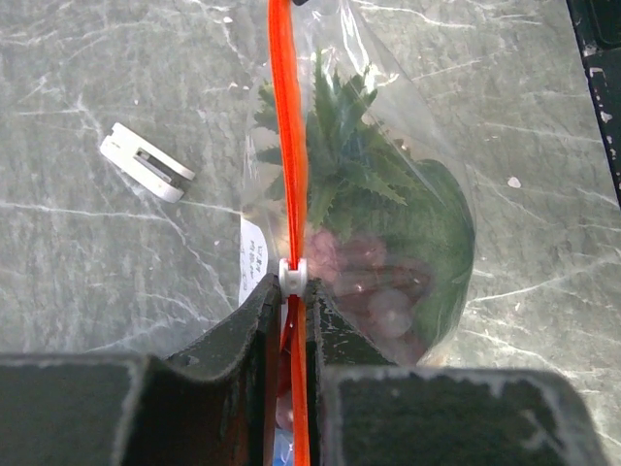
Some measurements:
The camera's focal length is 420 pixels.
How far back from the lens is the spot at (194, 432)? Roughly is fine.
The camera is 41 mm from the spot at (194, 432).
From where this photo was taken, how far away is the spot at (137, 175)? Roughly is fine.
It's roughly 412 mm from the lens.
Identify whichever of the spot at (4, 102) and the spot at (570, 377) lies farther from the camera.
Looks like the spot at (4, 102).
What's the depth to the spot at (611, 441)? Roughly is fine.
The depth is 303 mm.
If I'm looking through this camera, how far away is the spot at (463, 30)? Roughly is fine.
I'd estimate 382 mm.
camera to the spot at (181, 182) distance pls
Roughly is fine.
Roughly 426 mm.
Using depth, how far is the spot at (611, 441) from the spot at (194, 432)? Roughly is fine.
Close to 376 mm.
